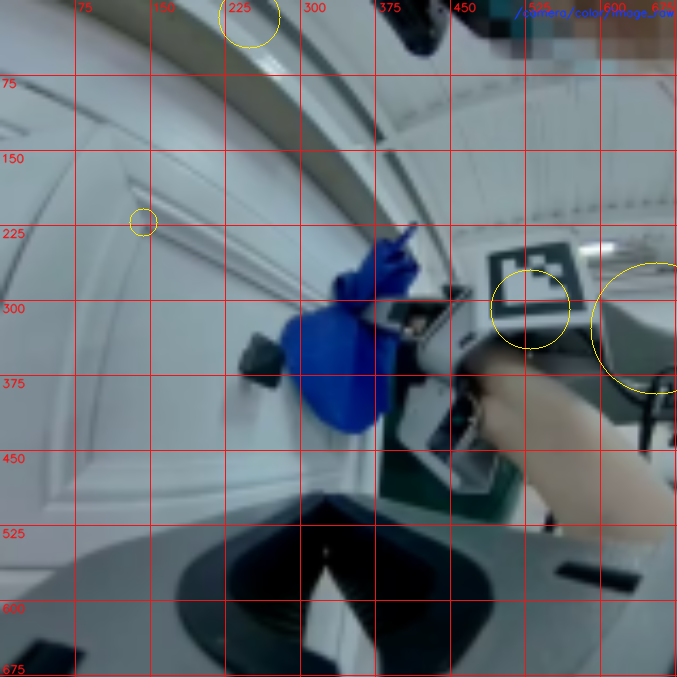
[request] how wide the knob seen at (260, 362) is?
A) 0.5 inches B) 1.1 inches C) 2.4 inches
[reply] B)
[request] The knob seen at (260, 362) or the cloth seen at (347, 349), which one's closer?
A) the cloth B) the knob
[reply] B)
